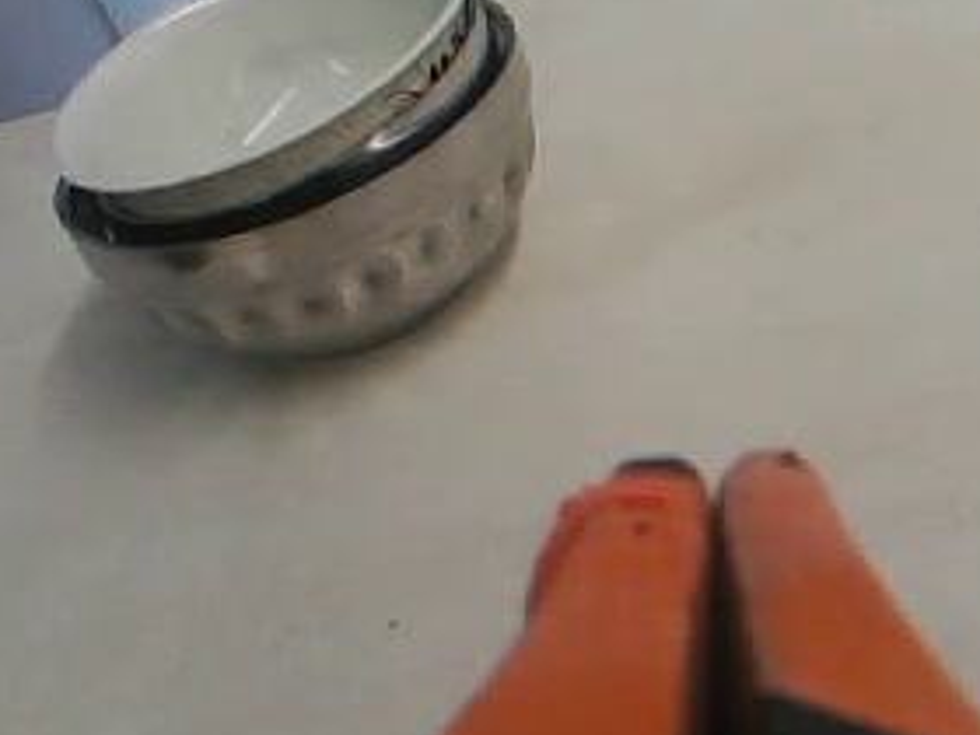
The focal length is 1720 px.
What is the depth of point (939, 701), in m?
0.084
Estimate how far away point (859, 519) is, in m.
0.392
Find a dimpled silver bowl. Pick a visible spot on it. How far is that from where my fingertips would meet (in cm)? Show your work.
Where the fingertips would meet: at (713, 580), depth ≈ 12.0 cm
Dimpled silver bowl: at (330, 278), depth ≈ 46.2 cm
Ahead = object depth - fingertip depth = 46.2 - 12.0 = 34.2 cm
Right of the fingertips ≈ -9.8 cm
Down from the fingertips ≈ 1.0 cm
Distance = sqrt(ahead^2 + right^2 + down^2) = sqrt(34.2^2 + (-9.8)^2 + 1.0^2) = 35.6 cm
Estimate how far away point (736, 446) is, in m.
0.426
